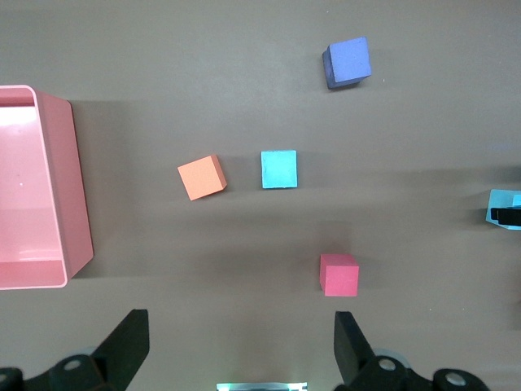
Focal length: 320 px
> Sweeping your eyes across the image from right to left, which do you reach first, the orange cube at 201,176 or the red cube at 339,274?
the red cube
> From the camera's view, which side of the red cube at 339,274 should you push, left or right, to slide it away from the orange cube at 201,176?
left
